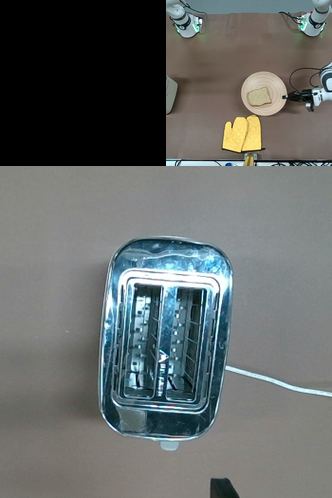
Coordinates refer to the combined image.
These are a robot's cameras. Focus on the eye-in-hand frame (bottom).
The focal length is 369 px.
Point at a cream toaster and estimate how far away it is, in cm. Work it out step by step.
Position in the image: (167, 351)
Edge pixels: (154, 439), (174, 238)
Span in the image = sqrt((174 - 154)^2 + (439 - 238)^2) = 202 px
Actual span ≈ 24.6 cm
Distance = focal length * actual span / span in the image = 369 * 24.6 / 202 = 44.9 cm
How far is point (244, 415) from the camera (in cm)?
63.9
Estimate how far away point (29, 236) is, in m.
0.598
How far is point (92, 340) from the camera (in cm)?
62.2
